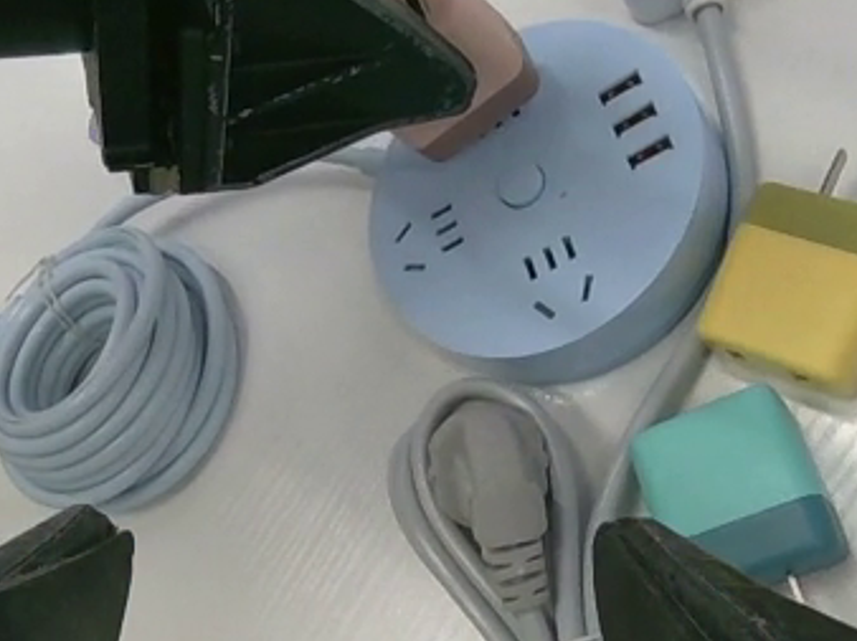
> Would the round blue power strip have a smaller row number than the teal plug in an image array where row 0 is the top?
Yes.
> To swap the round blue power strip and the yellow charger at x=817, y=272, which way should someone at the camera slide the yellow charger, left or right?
Left.
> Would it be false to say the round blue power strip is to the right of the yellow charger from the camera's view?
Yes.
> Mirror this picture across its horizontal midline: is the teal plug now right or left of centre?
Right.
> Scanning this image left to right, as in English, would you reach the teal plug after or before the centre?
After.
